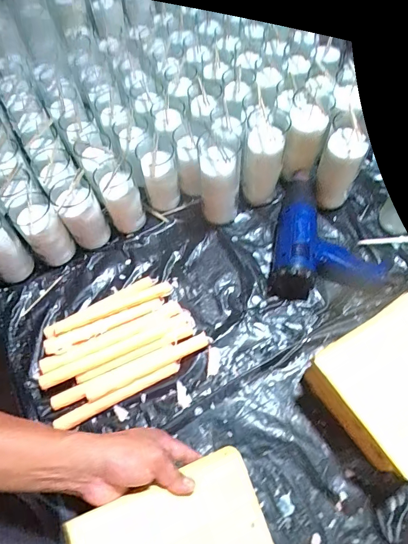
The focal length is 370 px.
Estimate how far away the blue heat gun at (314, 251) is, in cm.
63.7
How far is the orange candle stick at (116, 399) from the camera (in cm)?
54.8
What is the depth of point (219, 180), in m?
0.632
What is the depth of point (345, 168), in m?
0.638
